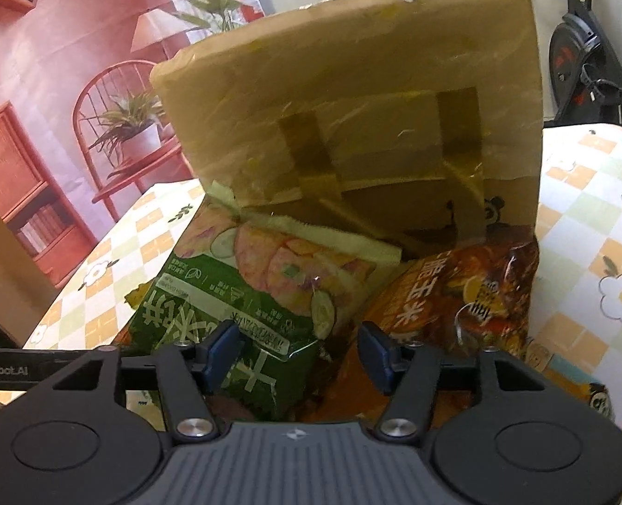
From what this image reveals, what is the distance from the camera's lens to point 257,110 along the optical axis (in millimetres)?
241

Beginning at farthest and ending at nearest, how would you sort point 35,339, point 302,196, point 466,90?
point 35,339
point 302,196
point 466,90

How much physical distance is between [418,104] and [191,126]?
0.606 feet

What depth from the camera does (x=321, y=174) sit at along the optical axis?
0.264m

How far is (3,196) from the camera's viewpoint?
0.684 m

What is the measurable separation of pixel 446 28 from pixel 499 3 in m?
0.039

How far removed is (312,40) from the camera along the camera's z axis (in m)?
0.190

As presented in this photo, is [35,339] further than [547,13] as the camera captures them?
No

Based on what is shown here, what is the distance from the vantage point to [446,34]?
0.164 meters

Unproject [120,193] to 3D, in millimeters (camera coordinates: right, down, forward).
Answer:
(-616, -190, 987)

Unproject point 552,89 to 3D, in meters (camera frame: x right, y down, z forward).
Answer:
(1.147, -0.746, 1.186)

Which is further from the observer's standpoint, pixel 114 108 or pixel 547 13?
pixel 547 13

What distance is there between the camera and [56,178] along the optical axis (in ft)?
2.650

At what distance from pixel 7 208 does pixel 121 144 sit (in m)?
0.428

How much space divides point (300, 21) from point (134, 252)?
0.421 m

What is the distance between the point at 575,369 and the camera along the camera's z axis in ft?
0.585

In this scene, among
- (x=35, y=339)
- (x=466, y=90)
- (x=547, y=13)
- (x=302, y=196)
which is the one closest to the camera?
(x=466, y=90)

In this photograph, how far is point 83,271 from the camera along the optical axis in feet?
1.616

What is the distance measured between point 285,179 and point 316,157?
1.43 inches

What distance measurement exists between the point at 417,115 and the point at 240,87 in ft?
0.418

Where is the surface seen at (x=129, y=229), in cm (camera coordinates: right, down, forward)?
(-31.8, -3.9, 54.8)

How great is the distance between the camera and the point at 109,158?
36.45 inches

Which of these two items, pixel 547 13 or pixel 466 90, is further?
pixel 547 13
